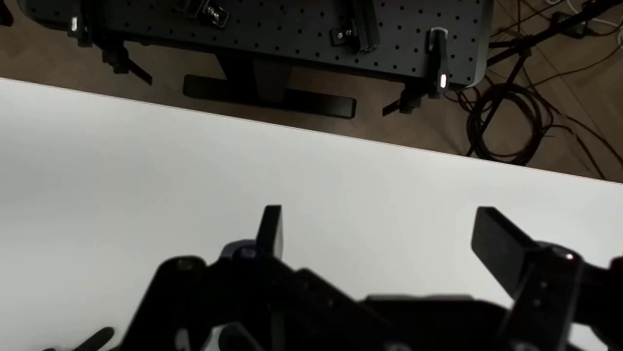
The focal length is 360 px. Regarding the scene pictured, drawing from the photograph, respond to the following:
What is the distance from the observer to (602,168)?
1583mm

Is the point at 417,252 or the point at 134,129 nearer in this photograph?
the point at 134,129

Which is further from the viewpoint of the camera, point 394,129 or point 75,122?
point 394,129

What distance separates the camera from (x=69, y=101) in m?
0.518

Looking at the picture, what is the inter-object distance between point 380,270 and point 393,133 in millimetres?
958

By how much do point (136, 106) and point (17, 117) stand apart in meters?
0.162

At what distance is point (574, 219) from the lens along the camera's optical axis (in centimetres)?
62.0

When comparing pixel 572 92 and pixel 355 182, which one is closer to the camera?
pixel 355 182

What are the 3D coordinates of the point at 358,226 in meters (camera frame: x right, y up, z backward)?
(0.073, -0.079, -0.575)

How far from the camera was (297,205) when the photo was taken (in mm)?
562

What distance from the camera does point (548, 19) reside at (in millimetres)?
1502

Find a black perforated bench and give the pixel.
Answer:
(302,34)

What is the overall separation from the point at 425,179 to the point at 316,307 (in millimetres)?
534

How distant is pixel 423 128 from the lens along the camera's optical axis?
1.469 metres

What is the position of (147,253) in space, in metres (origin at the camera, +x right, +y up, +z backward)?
(-0.251, -0.115, -0.537)

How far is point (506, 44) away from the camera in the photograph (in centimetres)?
123.2

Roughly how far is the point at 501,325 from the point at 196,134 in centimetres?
51.9

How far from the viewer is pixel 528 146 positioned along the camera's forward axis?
4.990ft
